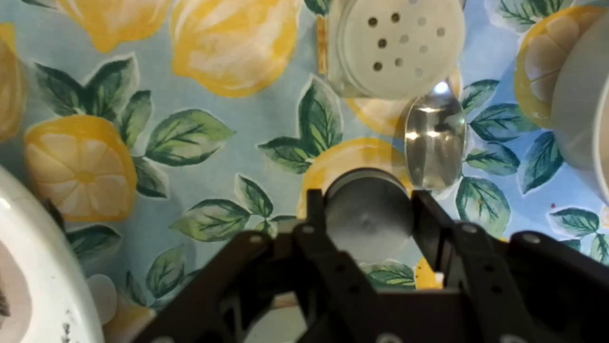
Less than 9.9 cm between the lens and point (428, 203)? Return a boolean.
false

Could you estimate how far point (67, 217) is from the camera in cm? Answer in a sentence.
It's 24 cm away.

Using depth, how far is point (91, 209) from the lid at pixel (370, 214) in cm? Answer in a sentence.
It comes to 19 cm.

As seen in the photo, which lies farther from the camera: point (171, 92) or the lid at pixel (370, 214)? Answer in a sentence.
Point (171, 92) lies farther out.

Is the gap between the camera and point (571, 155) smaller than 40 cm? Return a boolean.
true

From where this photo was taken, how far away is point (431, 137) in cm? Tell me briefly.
Roughly 20 cm from the viewpoint.

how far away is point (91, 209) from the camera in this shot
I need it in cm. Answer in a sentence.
It's about 24 cm away.

